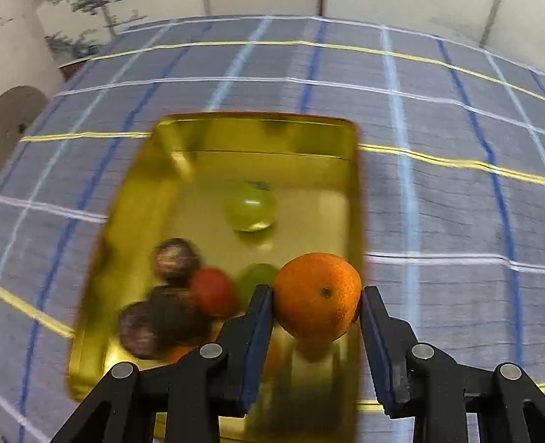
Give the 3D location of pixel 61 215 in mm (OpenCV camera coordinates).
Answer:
(-226, -5, 262)

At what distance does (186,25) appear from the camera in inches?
18.62

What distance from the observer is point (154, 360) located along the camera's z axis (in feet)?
0.61

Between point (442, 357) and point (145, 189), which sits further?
point (145, 189)

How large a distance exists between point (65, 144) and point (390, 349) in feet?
1.38

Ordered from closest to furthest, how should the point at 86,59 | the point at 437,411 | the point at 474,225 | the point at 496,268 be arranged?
the point at 437,411
the point at 496,268
the point at 474,225
the point at 86,59

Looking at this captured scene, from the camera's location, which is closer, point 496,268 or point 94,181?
point 496,268

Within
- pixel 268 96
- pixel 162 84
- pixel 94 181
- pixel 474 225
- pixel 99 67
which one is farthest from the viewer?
pixel 99 67

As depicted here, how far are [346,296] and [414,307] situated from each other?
0.12m

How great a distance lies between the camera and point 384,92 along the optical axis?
31.5 cm

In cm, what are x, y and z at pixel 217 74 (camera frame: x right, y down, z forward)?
(-7.8, -19.1, 35.8)

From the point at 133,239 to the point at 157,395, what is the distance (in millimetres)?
182

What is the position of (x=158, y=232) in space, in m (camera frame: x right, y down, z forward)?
(-0.097, 0.009, 0.241)

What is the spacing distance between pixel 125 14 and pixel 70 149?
107.0 centimetres

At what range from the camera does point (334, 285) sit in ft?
0.35

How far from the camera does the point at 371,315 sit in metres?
0.09

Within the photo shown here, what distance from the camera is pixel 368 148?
269 mm

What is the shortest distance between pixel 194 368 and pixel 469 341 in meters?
0.20

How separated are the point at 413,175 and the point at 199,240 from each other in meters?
0.20

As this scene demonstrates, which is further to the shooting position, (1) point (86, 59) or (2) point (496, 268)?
(1) point (86, 59)

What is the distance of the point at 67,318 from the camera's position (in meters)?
0.21

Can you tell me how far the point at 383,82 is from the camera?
1.077ft

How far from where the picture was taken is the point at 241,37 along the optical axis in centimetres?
41.5
